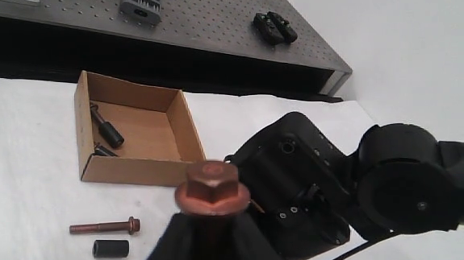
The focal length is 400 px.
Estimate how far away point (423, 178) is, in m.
0.26
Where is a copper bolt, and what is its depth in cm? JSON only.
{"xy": [211, 191], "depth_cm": 10.0}
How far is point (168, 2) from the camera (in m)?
0.78
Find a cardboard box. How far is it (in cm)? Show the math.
Position in the image: (138, 172)
Edges: (76, 126), (197, 133)
Size in pixels = √((197 − 76)² + (133 − 126)²) = 121 px
Real size ≈ 15.8 cm
Distance = focal length × real size / size in pixels = 400 × 15.8 / 121 = 52.2 cm
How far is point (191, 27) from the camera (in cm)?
75.3
